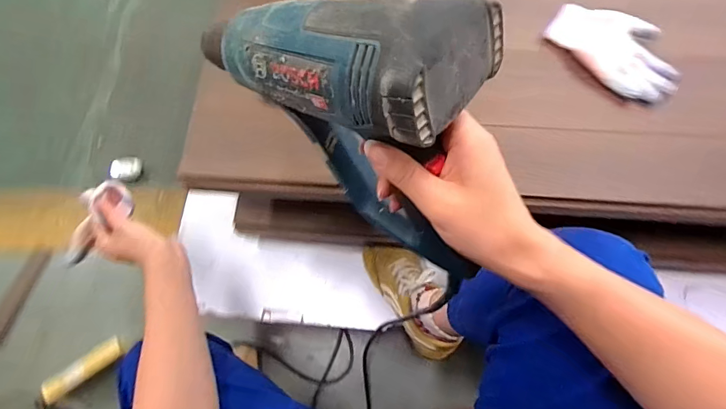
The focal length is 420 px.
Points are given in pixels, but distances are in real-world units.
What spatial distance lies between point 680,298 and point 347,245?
621 mm

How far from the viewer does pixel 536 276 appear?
0.851ft

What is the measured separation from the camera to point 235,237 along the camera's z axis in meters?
0.846

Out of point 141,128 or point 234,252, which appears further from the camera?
point 141,128

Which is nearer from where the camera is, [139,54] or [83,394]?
[83,394]

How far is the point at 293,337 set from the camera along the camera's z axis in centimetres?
96.1

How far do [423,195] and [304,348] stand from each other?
80.9 cm

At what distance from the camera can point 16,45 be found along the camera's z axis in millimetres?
1080

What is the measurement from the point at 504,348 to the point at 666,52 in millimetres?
959

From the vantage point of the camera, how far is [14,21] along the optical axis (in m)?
1.071

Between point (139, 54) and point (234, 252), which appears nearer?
point (234, 252)

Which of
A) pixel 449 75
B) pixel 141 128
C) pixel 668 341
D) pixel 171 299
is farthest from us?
pixel 141 128

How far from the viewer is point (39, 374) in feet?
3.564

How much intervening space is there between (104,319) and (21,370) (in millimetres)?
229

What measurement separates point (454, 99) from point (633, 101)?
1.846ft

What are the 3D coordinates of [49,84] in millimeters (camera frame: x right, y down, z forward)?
(-898, -341, 1170)

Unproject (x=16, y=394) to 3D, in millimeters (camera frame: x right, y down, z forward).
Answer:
(-907, 498, 1074)

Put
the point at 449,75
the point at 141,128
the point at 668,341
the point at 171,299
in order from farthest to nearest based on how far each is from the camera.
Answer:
the point at 141,128 > the point at 171,299 > the point at 668,341 > the point at 449,75

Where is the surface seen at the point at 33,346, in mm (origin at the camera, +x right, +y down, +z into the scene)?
(-862, 370, 1073)

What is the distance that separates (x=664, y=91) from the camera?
62.2cm

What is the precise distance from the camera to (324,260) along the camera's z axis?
0.813m

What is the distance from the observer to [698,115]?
0.968m

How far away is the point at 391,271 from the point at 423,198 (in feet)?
1.675
